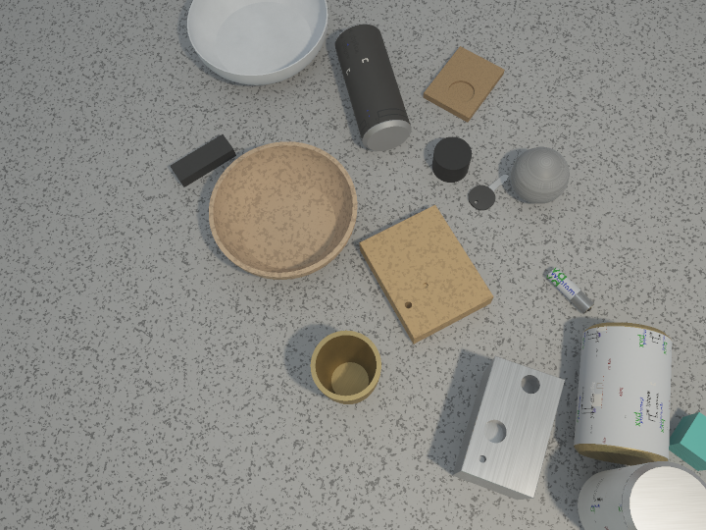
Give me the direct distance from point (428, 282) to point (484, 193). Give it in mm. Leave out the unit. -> 122
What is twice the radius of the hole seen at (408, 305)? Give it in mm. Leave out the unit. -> 7
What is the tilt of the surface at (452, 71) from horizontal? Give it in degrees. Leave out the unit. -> 0
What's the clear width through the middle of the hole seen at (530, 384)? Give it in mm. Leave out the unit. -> 16
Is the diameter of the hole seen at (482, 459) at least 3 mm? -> yes
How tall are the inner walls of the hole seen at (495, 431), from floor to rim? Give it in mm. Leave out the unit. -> 16
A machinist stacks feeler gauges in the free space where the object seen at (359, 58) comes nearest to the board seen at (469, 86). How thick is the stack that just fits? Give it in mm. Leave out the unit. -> 32
